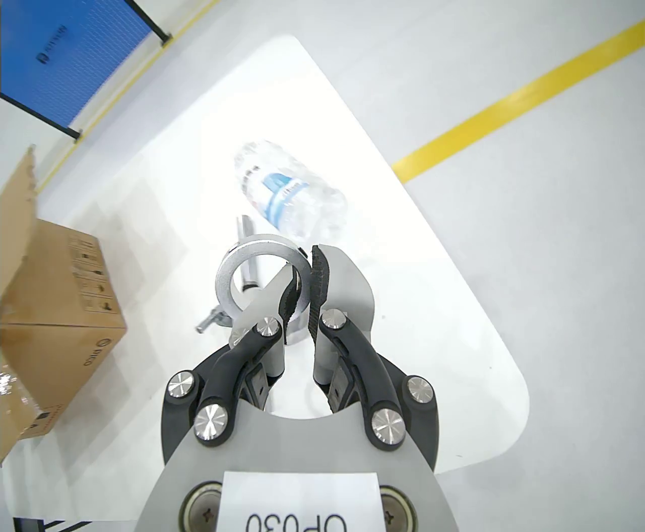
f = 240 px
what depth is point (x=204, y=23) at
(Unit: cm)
188.4 centimetres
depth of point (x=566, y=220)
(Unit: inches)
25.1 inches
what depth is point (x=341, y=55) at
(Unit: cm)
119.6 centimetres
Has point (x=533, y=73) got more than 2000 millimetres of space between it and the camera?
no
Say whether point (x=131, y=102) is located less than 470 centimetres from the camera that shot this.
yes
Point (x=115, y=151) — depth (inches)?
75.5 inches
